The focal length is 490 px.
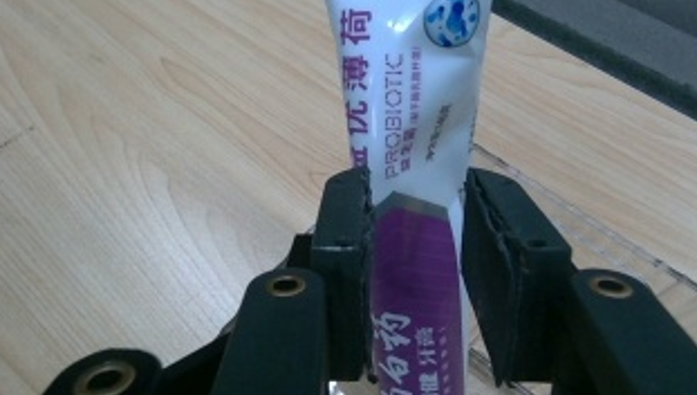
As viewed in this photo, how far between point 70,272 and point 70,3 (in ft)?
0.64

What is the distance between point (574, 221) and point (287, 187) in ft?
0.51

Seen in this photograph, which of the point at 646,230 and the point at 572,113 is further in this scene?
the point at 572,113

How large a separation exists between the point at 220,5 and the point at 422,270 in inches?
11.35

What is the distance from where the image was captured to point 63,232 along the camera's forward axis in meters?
0.24

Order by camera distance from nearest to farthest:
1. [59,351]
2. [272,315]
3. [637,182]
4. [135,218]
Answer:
[272,315] < [59,351] < [135,218] < [637,182]

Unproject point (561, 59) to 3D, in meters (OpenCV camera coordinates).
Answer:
(0.145, -0.094, 0.318)

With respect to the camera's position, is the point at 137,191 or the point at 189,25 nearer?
the point at 137,191

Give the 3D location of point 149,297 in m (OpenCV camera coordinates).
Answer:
(-0.091, 0.045, 0.230)

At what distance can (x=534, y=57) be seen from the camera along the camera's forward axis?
31.9cm

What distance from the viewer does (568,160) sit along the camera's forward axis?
0.28 meters

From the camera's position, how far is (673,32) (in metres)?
1.21

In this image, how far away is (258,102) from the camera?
0.29 meters

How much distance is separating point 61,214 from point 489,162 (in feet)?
0.74

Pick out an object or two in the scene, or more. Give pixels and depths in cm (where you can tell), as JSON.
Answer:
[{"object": "white-and-purple tube", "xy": [411, 120]}, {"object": "wooden table", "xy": [104, 99], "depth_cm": 28.6}]

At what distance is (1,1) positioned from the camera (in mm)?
323

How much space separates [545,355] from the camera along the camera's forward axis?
0.247 ft

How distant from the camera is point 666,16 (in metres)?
1.24
